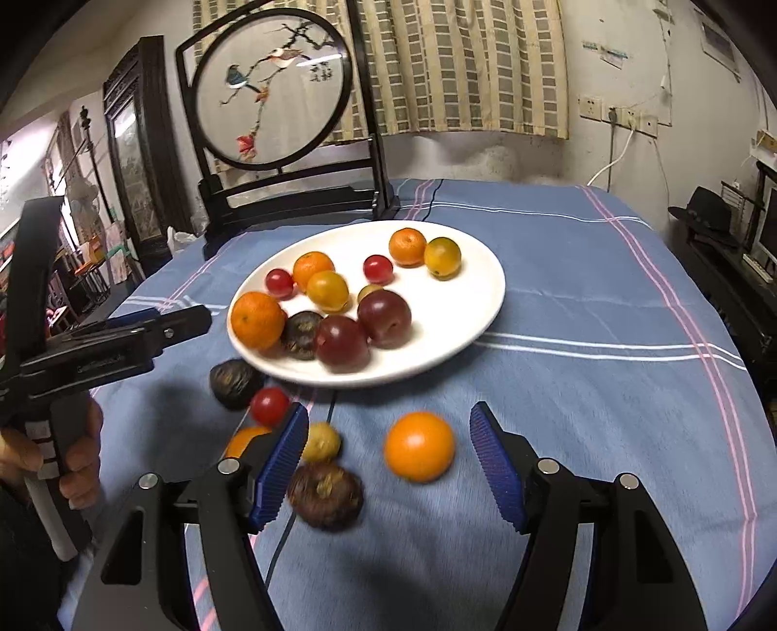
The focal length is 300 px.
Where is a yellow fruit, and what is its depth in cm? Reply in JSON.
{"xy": [441, 255], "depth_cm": 28.1}
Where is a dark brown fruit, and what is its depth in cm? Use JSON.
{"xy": [325, 493], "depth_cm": 13.7}
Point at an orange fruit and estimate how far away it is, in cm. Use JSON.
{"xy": [419, 448], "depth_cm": 14.1}
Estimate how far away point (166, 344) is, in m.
0.13
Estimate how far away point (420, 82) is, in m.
0.75
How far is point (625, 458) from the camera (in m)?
0.13
